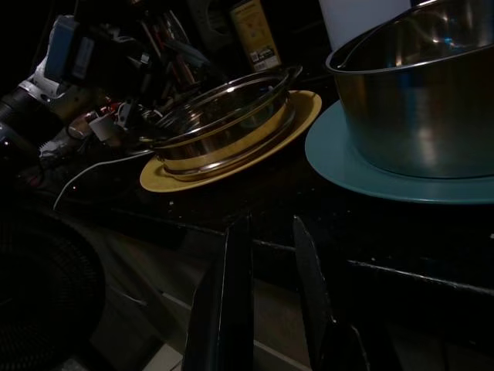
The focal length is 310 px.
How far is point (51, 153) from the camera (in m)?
0.69
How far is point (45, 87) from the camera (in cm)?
32.7
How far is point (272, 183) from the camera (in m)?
0.25
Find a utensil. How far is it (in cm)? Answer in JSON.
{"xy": [237, 120], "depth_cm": 26.9}
